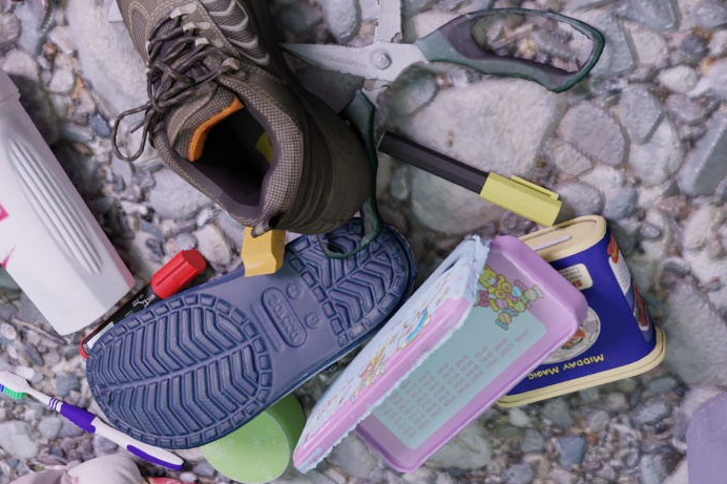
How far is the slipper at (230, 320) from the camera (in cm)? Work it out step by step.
Opposite edges: (101, 410), (412, 255)
Actual size across the line of sight ≈ 25.0 cm
Apparent size = √((412 - 101)² + (410 - 255)²) = 347 px
Focal length ≈ 960 px
Depth = focal length · actual size / apparent size = 960 · 25.0 / 347 = 69.2 cm
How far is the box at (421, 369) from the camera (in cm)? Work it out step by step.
Opposite edges: (520, 239), (303, 471)
Actual size across the line of sight ≈ 20.1 cm
Apparent size = √((520 - 303)² + (471 - 239)²) = 318 px
Depth = focal length · actual size / apparent size = 960 · 20.1 / 318 = 60.7 cm
